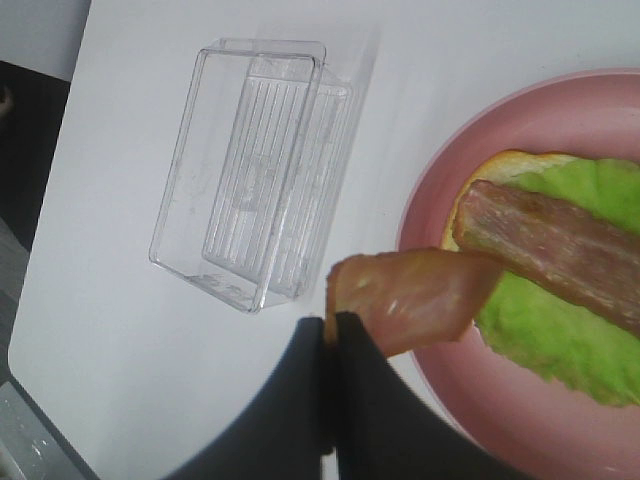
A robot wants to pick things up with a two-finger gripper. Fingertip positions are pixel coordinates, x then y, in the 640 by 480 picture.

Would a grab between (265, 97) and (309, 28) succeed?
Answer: Yes

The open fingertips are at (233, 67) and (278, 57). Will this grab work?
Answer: No

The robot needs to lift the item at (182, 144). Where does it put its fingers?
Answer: [[250, 93], [259, 31]]

